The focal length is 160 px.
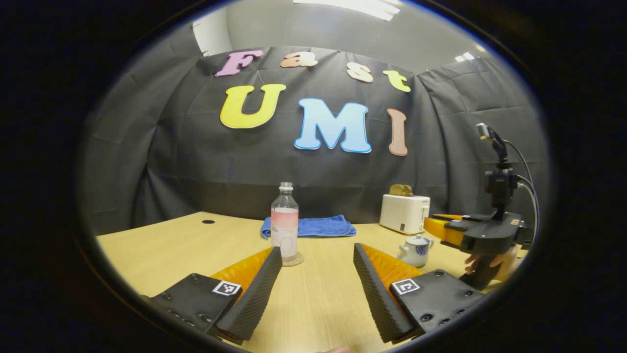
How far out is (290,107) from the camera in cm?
72.1

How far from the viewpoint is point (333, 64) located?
2.583 feet

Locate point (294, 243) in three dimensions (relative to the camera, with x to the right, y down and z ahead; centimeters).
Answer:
(-4.6, 16.8, 33.2)

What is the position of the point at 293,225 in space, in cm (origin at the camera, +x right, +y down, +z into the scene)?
(-4.6, 11.5, 32.9)

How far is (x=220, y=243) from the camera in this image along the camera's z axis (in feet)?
1.187

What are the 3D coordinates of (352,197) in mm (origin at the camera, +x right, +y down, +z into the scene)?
(184, 98, 733)

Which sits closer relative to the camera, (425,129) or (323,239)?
(323,239)

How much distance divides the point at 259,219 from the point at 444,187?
1171 mm

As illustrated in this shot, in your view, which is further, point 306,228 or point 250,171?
point 250,171

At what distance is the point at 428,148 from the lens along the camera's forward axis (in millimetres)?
796

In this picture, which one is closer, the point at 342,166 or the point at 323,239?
the point at 323,239

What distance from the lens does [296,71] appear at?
2.491ft

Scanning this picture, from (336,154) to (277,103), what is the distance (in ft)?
1.437

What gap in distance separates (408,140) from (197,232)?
1.129 metres

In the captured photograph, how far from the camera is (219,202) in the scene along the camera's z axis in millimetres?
670

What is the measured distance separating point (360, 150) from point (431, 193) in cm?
57.3

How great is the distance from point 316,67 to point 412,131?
765mm

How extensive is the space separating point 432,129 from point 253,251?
125.2 centimetres

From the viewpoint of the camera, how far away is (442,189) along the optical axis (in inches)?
31.36

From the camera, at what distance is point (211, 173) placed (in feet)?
2.171

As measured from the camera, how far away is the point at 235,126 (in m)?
0.685
